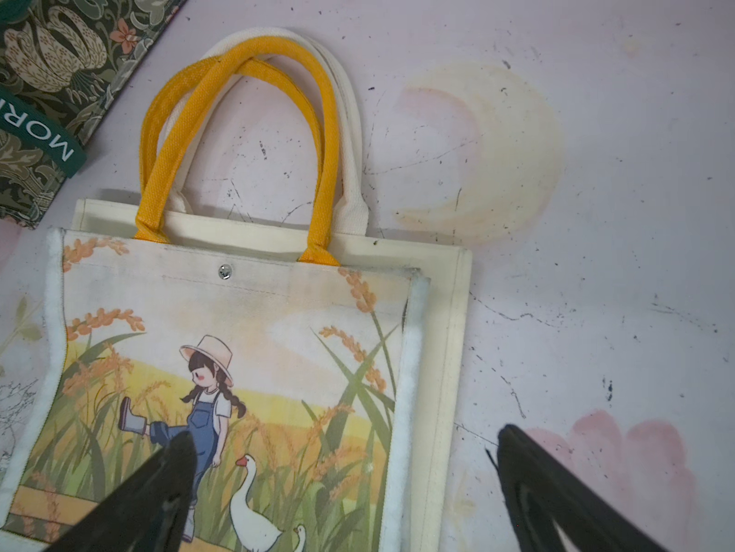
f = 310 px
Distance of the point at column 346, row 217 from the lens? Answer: about 24.3cm
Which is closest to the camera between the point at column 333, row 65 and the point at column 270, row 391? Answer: the point at column 270, row 391
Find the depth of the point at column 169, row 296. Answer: about 24.9cm
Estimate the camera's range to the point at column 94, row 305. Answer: about 24.9cm
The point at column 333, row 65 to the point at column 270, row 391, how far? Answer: about 26.4cm
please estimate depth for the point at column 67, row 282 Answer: about 24.1cm
